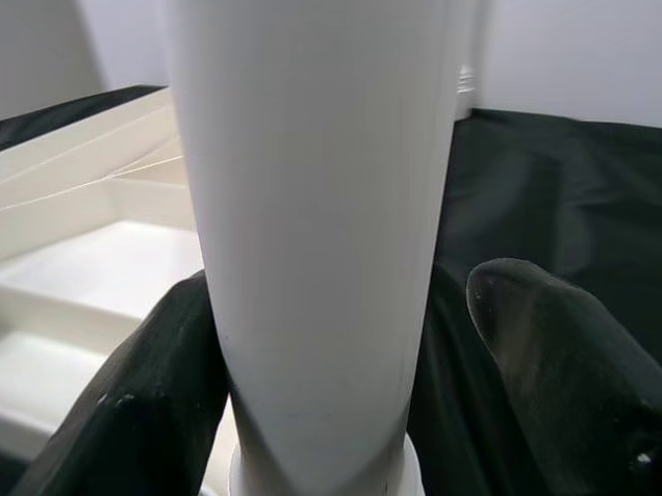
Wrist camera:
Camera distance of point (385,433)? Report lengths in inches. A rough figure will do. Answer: 3 in.
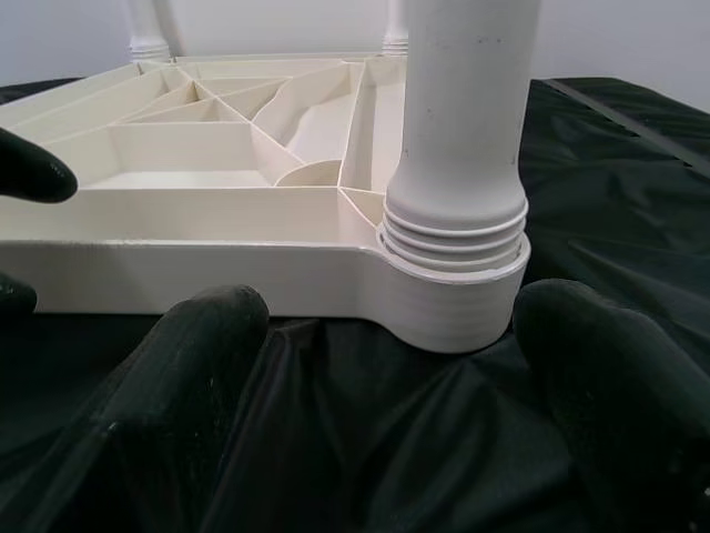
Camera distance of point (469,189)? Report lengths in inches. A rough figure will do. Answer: 5 in.
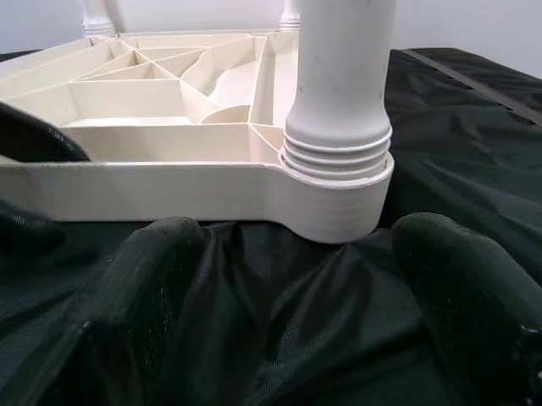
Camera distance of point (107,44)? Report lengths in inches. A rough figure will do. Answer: 20 in.
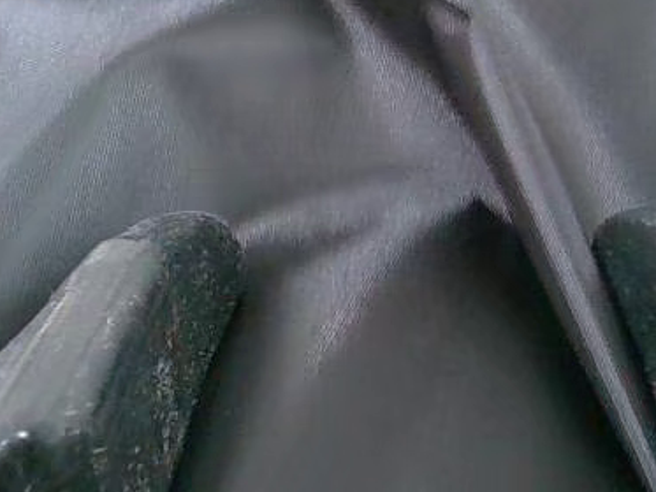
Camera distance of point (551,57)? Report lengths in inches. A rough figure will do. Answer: 4 in.
